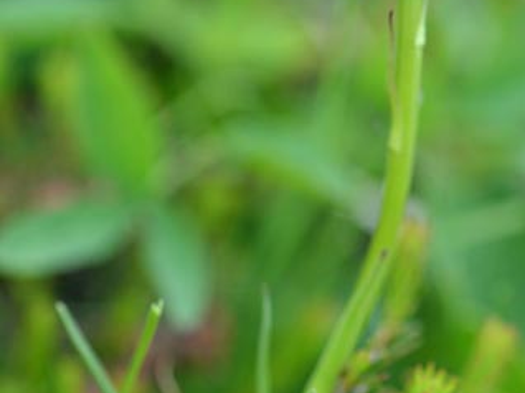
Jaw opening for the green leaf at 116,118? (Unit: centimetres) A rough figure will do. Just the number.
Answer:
1
